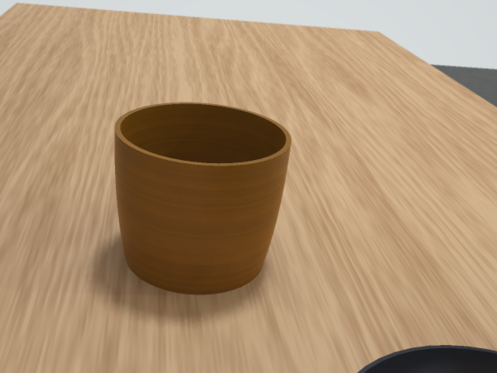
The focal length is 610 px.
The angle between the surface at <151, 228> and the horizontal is 86°.
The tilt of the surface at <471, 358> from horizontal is 75°.
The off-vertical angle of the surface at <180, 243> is 5°.
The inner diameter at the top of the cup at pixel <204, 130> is 73 millimetres.
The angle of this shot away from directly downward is 65°.
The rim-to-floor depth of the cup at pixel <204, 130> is 62 millimetres.
